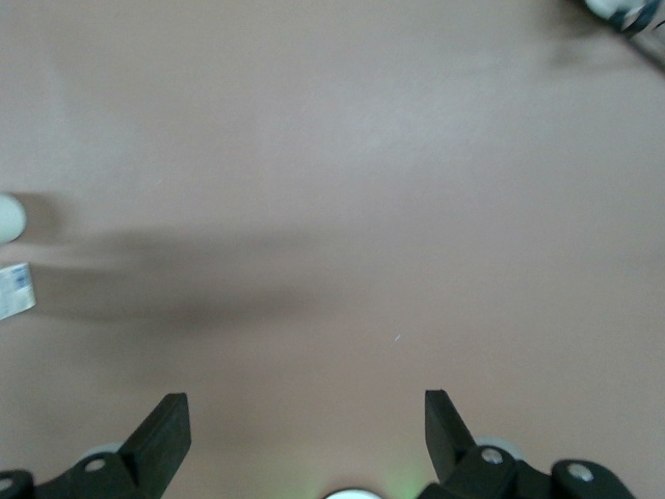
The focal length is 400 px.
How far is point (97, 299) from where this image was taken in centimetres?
64.1

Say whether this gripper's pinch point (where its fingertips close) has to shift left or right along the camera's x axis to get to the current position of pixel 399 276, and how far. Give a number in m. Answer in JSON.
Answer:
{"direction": "right", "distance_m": 0.111}

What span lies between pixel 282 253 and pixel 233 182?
12.9 cm

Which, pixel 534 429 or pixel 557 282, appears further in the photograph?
pixel 534 429

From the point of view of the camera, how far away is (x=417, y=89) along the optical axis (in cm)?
57.1

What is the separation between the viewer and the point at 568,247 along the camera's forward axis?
0.617 metres

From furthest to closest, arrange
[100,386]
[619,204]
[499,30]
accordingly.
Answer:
[100,386], [619,204], [499,30]

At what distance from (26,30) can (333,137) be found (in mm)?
453

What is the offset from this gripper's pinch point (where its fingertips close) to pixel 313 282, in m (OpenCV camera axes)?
(-0.023, -0.011, 0.469)

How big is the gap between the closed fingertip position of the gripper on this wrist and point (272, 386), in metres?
0.542

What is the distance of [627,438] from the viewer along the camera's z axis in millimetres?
685

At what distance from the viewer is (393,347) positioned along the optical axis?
65.5 cm

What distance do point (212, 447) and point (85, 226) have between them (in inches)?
16.78

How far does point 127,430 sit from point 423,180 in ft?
2.130

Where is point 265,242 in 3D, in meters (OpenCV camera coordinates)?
(-0.107, -0.013, 0.621)

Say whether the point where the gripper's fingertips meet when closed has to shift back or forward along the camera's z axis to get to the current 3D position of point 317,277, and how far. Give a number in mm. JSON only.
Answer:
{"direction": "forward", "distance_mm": 467}

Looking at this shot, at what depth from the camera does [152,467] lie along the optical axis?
0.390 ft

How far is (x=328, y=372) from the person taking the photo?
0.665 metres

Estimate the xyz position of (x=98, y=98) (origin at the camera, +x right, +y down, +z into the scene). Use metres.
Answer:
(-0.344, -0.222, 0.578)

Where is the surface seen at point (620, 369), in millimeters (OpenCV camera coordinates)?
(473, 196, 659)

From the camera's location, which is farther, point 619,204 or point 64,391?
point 64,391

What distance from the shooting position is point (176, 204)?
60.9 cm

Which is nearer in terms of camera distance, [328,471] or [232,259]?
[232,259]

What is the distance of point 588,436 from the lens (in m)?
0.685

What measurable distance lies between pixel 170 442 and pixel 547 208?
24.28 inches

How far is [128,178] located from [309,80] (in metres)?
0.306

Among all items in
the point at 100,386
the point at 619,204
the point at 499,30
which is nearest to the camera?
the point at 499,30
